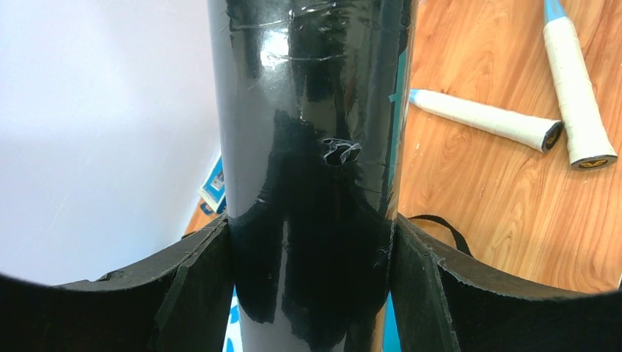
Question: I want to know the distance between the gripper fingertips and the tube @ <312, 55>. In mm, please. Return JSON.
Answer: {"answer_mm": 85}

